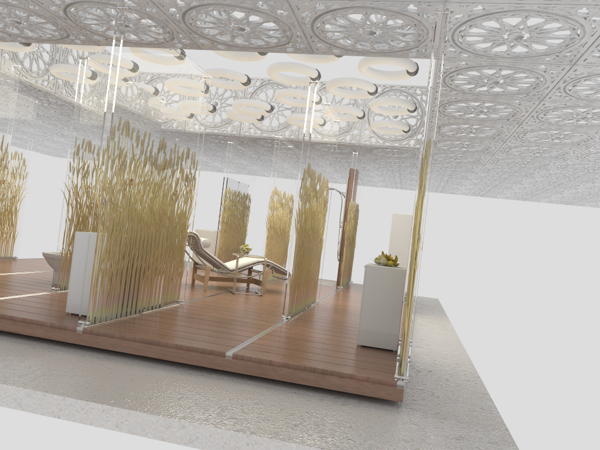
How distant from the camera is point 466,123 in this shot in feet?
24.6

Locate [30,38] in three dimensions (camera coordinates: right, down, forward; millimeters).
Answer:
(-3081, -2125, 5934)

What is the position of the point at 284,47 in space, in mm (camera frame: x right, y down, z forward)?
(-157, -1798, 5270)

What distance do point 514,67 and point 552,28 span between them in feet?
2.94

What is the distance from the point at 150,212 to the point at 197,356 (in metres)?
1.66

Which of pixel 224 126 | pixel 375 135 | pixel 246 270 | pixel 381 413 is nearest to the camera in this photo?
pixel 381 413

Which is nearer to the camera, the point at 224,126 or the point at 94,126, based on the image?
the point at 94,126

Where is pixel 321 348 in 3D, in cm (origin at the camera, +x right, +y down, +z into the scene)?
(18, 104, 435)

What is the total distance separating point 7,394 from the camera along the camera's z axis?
309cm

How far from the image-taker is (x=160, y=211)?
5.09 metres

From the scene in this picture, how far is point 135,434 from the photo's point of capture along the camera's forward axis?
9.55 ft

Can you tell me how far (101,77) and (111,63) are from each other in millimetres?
1995

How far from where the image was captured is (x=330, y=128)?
667 cm

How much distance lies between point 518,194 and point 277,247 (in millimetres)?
8584

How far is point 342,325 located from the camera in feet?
18.5

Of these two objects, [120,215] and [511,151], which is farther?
[511,151]

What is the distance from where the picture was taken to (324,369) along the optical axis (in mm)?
3682

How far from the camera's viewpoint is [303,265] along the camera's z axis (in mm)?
5970

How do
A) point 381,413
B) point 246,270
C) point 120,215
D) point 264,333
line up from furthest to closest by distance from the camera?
point 246,270 → point 264,333 → point 120,215 → point 381,413

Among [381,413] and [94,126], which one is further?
[94,126]

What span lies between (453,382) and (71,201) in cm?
432

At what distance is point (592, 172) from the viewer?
10136 millimetres

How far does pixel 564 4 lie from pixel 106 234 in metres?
3.90
